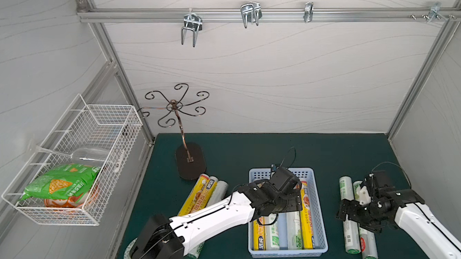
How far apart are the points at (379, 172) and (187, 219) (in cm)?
50.6
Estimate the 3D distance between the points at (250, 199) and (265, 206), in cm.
3.9
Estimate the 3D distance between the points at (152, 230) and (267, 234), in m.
0.484
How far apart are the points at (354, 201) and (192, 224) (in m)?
0.504
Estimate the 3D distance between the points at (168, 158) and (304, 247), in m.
0.693
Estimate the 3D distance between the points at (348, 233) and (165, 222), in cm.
65.4
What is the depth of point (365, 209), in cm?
71.9
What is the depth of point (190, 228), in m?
0.475
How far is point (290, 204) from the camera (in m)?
0.739
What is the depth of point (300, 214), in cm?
93.9
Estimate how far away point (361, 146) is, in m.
1.206
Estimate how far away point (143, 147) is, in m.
1.219
